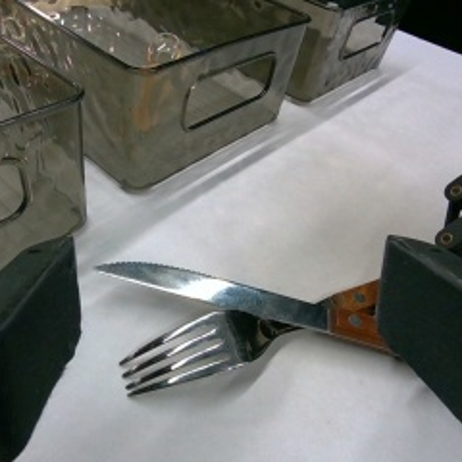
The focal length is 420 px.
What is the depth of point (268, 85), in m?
0.283
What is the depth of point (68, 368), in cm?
16.8
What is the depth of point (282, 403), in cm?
17.0
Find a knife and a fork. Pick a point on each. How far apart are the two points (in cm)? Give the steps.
Knife: pixel (339, 316), depth ≈ 18.5 cm
Fork: pixel (222, 341), depth ≈ 16.9 cm
Offset across the image ≈ 5.4 cm
Depth offset = 18.5 − 16.9 = 1.6 cm
Distance = √(offset across the image² + depth offset²) = √(5.4² + 1.6²) = 5.6 cm
